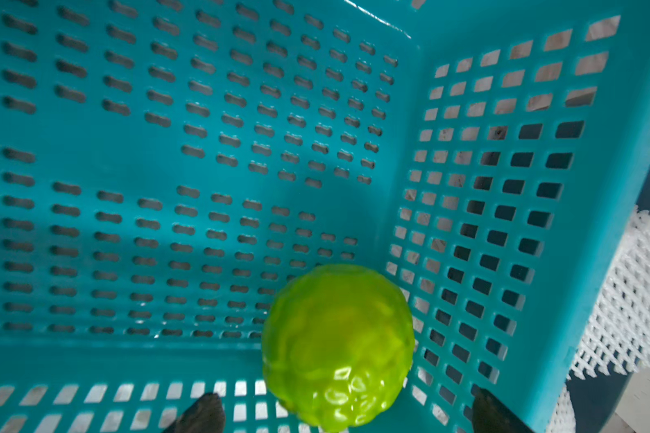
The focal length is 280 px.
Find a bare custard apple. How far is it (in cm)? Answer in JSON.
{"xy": [336, 347], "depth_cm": 10.8}
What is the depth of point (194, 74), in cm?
12.5
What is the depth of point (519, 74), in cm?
12.0
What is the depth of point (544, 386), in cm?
10.3
